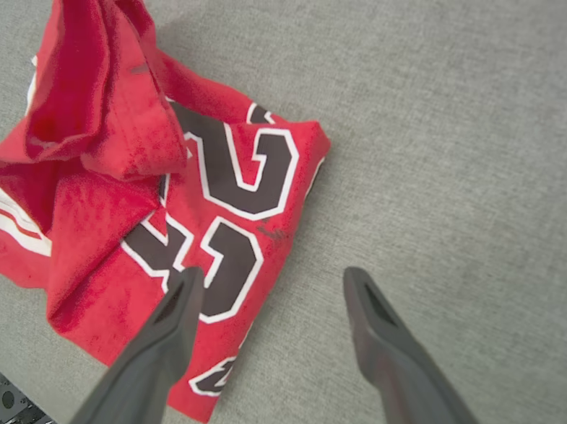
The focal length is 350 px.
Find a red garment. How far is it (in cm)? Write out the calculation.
Location: (156, 171)
Edge pixels: (10, 134), (282, 265)
Size in pixels = sqrt((282 - 10)**2 + (265 - 134)**2) = 302 px
Physical size ~ 13.1 cm
Distance = focal length * physical size / size in pixels = 350 * 13.1 / 302 = 15.2 cm
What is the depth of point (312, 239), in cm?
17.0
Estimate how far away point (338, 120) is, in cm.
17.1
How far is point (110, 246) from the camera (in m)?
0.164
